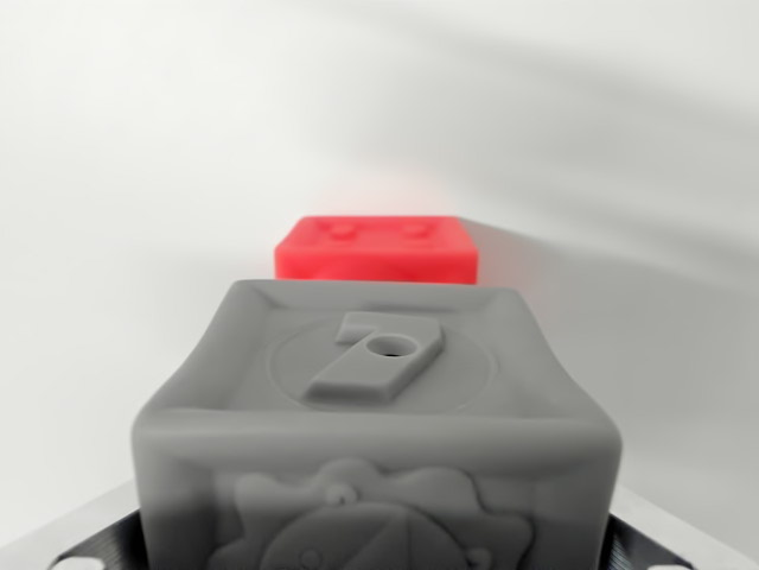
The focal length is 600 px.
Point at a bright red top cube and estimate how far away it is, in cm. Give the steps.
Location: (344, 248)
Opposite edges: (279, 245), (476, 250)
Span in the image = √((476 - 279)² + (250 - 245)²) = 197 px
Physical span ≈ 5.3 cm
Distance = focal length × physical span / span in the image = 600 × 5.3 / 197 = 16.1 cm
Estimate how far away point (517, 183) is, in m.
0.204
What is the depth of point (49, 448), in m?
0.234
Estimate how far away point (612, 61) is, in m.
0.193
